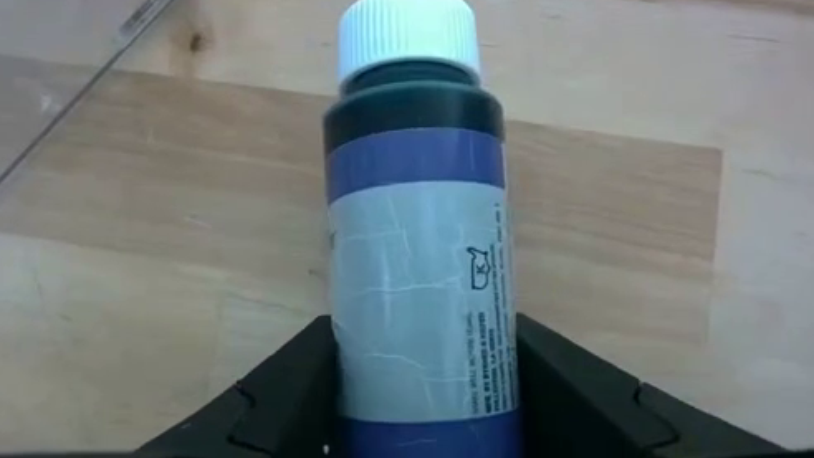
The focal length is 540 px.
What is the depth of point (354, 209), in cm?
9.2
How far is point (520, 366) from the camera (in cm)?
9.4
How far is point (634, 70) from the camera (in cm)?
13.4
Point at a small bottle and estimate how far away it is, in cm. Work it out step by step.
Pixel: (421, 273)
Endpoints: (331, 263), (509, 252)
Size in the image = √((509 − 331)² + (263 − 252)²) = 178 px
True size ≈ 3.1 cm
Depth = focal length × true size / size in the image = 540 × 3.1 / 178 = 9.4 cm
